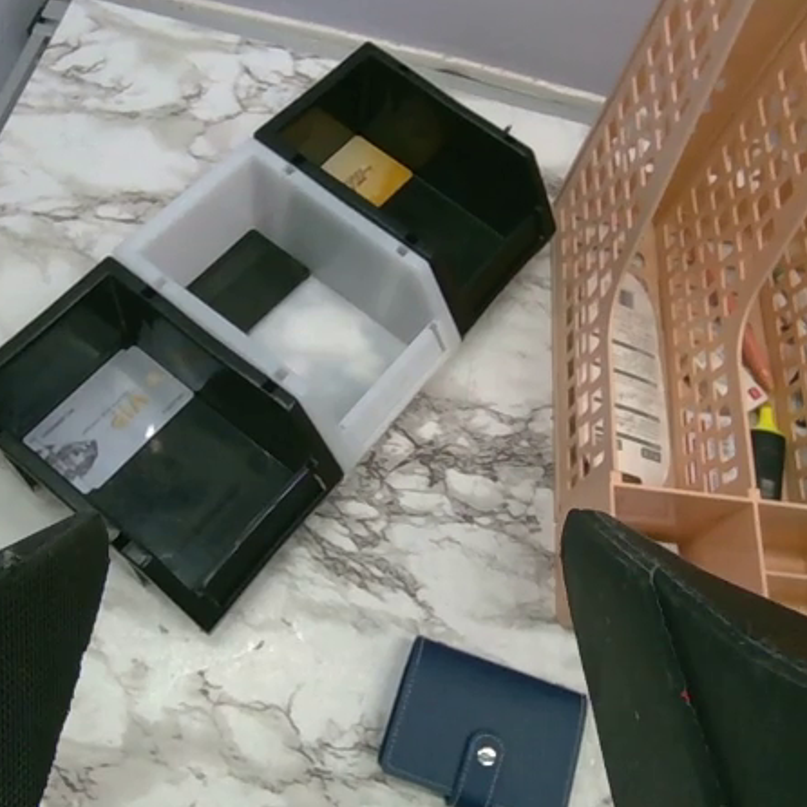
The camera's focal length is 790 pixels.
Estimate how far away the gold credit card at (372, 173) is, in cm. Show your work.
Physical size ≈ 5.4 cm
Opposite edges: (339, 150), (397, 191)
Size in the image = √((397 - 339)² + (191 - 150)²) = 71 px
Depth = focal length · physical size / size in the image = 790 · 5.4 / 71 = 60.1 cm
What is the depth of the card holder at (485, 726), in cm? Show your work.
Physical size ≈ 10.5 cm
Opposite edges: (393, 707), (574, 767)
Size in the image = √((574 - 393)² + (767 - 707)²) = 191 px
Depth = focal length · physical size / size in the image = 790 · 10.5 / 191 = 43.4 cm
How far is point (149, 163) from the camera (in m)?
0.571
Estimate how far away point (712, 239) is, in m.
0.523
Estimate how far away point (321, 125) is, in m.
0.546
